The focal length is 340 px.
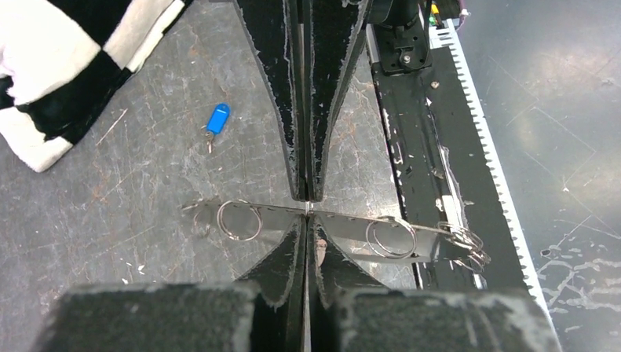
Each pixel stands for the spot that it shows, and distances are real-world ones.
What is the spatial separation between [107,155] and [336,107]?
47.6cm

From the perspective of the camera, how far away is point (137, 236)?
0.437 metres

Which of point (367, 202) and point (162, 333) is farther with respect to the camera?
point (367, 202)

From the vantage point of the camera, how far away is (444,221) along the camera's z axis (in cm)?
40.3

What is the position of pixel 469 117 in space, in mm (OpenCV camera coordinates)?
(208, -77, 444)

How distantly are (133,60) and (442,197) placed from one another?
491 mm

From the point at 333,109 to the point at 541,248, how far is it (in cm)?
38.4

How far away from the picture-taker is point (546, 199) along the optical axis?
0.397 m

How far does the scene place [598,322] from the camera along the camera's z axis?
0.348 meters

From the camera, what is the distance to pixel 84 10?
0.425 metres

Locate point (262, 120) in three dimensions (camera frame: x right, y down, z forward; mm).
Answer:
(-67, -78, 479)

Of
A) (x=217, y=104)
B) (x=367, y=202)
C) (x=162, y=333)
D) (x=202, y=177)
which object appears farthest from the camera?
(x=217, y=104)

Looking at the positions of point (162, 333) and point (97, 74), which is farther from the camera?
point (97, 74)

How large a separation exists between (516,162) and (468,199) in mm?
80

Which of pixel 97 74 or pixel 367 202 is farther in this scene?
pixel 97 74

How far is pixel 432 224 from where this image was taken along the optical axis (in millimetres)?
403

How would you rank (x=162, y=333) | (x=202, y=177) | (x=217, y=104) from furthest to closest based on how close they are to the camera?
(x=217, y=104) > (x=202, y=177) > (x=162, y=333)

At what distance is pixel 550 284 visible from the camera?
365 mm

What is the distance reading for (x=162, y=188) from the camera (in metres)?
0.458

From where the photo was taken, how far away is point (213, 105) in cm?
49.6

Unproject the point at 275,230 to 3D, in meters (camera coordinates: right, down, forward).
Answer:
(-0.043, 0.068, 0.421)

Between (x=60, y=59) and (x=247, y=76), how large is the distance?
236mm

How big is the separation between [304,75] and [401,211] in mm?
338
